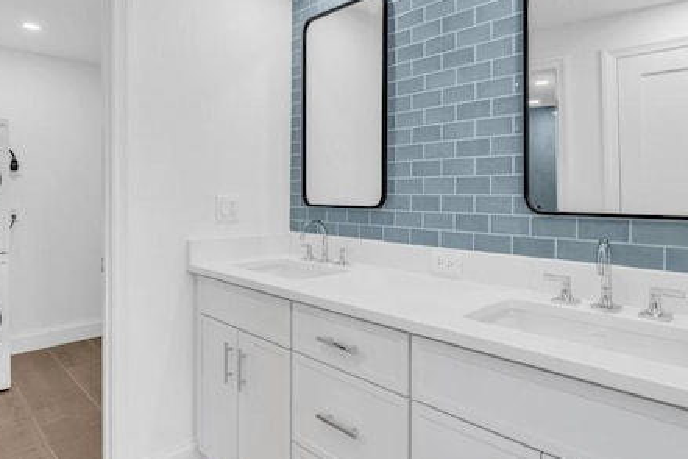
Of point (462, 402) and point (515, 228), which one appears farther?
point (515, 228)

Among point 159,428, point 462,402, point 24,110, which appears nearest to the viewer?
point 462,402

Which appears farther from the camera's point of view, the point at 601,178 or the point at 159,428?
the point at 159,428

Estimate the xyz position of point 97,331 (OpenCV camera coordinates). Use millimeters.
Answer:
(-2164, 890, 4052)

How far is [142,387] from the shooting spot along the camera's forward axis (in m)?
2.04

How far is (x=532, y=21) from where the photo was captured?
64.6 inches

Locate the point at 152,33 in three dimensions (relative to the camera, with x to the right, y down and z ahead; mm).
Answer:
(-834, -851, 1930)

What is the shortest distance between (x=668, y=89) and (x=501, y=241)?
2.23 ft

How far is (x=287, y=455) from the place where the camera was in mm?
1759

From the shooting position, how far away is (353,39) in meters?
2.22

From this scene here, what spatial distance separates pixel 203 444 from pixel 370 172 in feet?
4.72

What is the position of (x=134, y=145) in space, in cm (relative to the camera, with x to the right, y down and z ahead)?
(-88, -35, 191)

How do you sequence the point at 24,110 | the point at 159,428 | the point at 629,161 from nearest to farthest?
the point at 629,161
the point at 159,428
the point at 24,110

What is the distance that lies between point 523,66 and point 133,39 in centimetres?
153

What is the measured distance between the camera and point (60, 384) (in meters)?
3.08

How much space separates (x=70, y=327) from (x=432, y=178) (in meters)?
3.43

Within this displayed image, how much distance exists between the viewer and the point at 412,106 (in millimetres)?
2028

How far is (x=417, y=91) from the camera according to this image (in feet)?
6.57

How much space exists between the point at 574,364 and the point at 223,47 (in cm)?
195

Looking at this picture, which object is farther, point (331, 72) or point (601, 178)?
point (331, 72)

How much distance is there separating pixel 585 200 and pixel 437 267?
0.60 metres

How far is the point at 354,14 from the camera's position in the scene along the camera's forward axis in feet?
7.22

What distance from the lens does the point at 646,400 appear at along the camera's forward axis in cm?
99
